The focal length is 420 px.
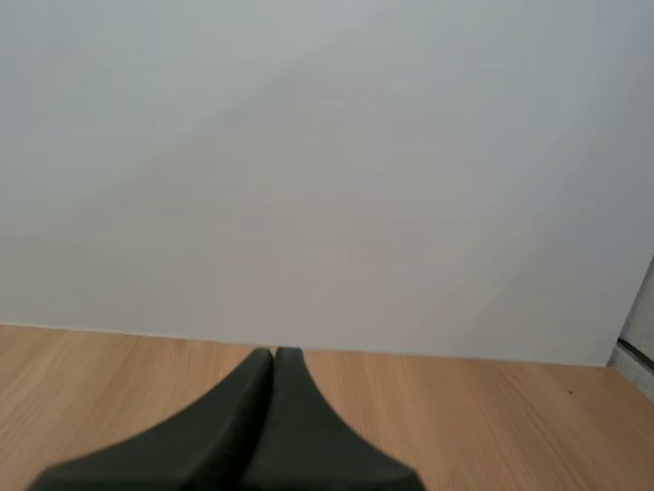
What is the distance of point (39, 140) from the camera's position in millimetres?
390

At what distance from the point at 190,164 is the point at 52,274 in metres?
0.20

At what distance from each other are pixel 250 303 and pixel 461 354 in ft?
0.86

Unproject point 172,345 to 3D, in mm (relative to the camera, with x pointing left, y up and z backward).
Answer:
(173, -112, -460)

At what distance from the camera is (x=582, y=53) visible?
39.6 centimetres

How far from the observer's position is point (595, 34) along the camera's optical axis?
1.282 feet

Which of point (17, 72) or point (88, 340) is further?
point (88, 340)

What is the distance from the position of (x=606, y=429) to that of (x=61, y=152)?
61.0cm

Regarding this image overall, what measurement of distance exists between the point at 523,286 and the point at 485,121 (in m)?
0.20

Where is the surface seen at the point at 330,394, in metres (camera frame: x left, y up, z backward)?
(-0.003, -0.151, -0.419)

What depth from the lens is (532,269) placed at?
0.47 meters

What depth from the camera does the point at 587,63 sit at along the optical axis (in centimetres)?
39.9

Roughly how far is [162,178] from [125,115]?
0.07 meters

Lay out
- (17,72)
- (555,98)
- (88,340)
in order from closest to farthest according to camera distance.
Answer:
1. (17,72)
2. (555,98)
3. (88,340)

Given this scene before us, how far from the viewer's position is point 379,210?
437 millimetres

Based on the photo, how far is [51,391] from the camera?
376mm

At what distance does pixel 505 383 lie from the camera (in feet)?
1.55

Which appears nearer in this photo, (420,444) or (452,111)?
(420,444)

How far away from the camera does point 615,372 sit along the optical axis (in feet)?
1.71

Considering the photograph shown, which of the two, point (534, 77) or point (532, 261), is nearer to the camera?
point (534, 77)

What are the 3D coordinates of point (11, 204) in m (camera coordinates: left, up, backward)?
(0.318, 0.041, -0.413)

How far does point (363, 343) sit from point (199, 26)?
1.209 ft

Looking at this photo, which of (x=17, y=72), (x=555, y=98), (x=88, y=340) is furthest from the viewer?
(x=88, y=340)
